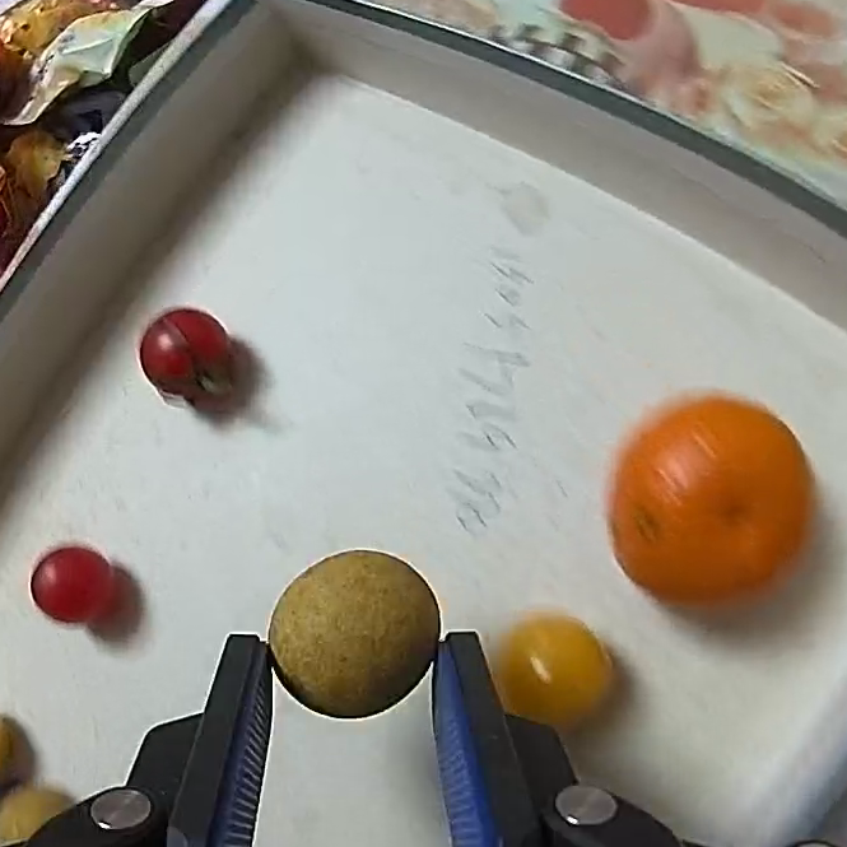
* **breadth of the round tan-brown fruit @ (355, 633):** 2.7 cm
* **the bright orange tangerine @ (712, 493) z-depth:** 11.7 cm
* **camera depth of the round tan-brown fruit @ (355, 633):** 11.3 cm
